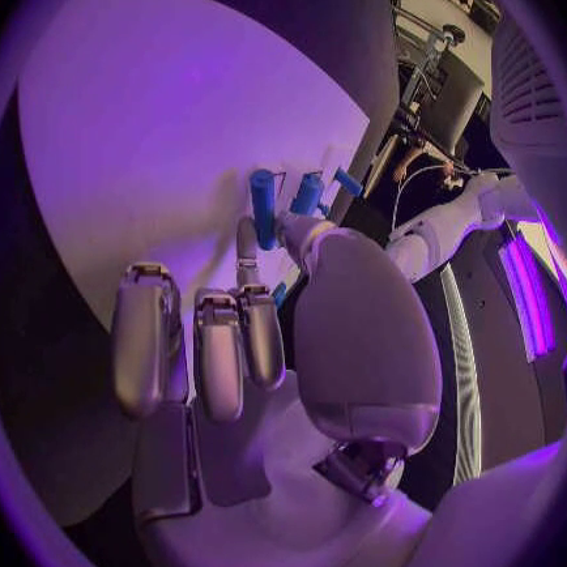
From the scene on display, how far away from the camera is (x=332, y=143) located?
17.3 centimetres

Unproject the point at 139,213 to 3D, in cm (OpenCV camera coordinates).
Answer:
(-6.4, -2.4, 5.9)

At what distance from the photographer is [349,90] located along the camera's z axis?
0.135 m

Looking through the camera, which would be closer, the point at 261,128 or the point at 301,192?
the point at 261,128

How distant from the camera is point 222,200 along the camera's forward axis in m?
0.100

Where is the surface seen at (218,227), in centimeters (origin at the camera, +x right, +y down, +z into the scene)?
(-4.4, -3.0, 11.1)

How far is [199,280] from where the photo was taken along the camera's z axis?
12.3cm

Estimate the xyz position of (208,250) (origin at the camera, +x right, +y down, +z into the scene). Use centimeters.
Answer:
(-5.2, -1.8, 11.5)

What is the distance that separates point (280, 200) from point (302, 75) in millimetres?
78

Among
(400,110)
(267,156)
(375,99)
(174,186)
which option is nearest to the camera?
(174,186)

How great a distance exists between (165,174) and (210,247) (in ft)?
0.191

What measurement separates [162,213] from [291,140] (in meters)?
0.102

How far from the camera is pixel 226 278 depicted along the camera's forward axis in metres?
0.157

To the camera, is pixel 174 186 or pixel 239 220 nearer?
pixel 174 186

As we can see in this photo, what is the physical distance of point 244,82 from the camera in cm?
6.2

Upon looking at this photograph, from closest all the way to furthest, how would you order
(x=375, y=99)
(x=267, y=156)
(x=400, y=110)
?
(x=267, y=156) → (x=375, y=99) → (x=400, y=110)

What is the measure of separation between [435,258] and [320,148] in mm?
340

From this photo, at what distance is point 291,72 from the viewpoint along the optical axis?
0.250 ft

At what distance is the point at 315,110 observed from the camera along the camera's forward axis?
4.53 inches

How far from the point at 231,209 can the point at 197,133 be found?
0.052 m

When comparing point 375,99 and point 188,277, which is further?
point 375,99

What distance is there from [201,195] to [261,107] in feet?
0.174

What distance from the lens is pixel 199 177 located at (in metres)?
0.076
